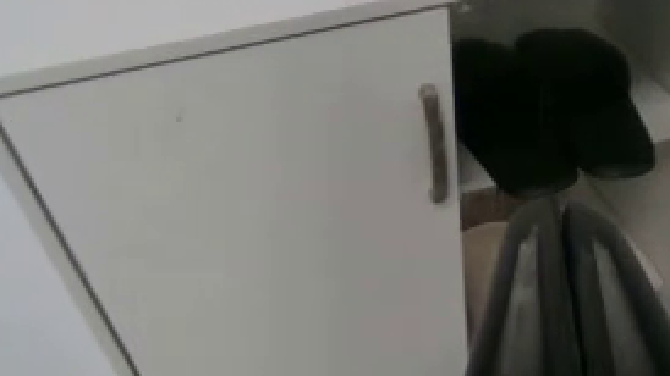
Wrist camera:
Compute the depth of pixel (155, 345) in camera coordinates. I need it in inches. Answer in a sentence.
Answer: Its depth is about 22.2 in.
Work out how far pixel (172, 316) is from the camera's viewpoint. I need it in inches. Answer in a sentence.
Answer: It's roughly 21.7 in from the lens.
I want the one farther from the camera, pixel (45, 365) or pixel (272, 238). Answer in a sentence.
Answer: That would be pixel (45, 365).
